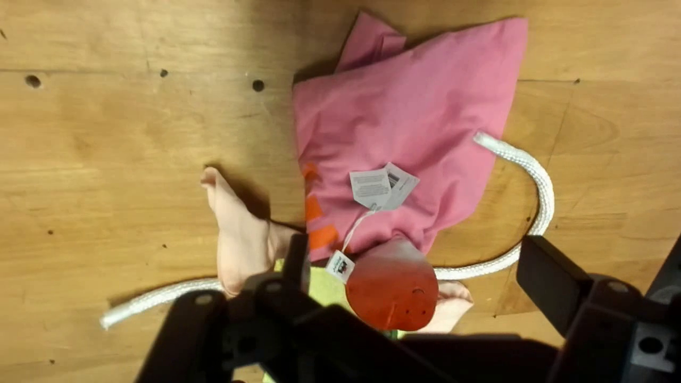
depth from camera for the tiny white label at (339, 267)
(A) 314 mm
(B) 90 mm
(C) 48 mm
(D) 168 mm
(A)
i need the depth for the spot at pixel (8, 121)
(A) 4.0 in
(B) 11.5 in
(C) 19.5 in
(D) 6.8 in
(B)
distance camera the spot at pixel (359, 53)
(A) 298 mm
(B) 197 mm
(A)
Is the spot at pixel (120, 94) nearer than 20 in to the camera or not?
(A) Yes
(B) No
(A)
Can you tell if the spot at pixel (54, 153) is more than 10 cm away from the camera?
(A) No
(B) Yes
(B)
